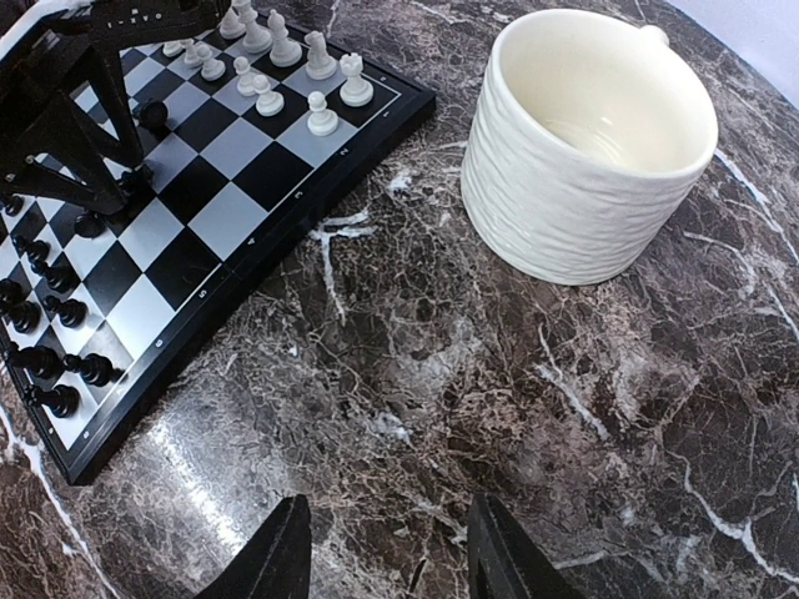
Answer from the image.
Please report the distance between the fingertips and the board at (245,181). Measure in millimetres.
~172 mm

Sideways distance, fingertips to the mug in millimetres?
right by 102 mm

Determine, in the wrist camera frame, whether the TCP must shift up or down to point straight at the mug.
up

The black pawn at (70,311) within 100 mm of the fingers' ends?
no

Estimate the distance from the camera to the mug. Measure in millimetres.
~185 mm

